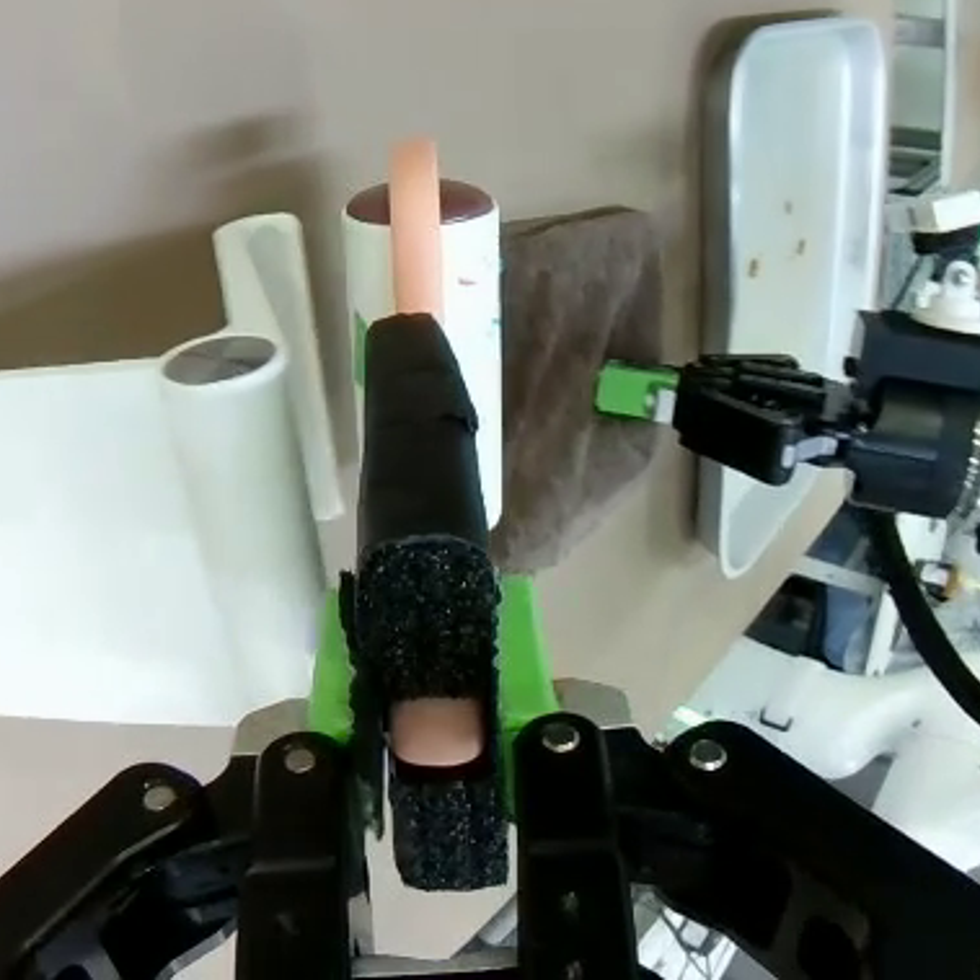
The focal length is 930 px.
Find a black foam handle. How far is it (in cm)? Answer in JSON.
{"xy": [422, 487], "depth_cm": 13.5}
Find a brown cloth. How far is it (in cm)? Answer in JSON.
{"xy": [583, 270], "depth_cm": 40.8}
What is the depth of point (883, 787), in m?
0.799
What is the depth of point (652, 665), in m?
0.619
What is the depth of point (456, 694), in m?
0.125
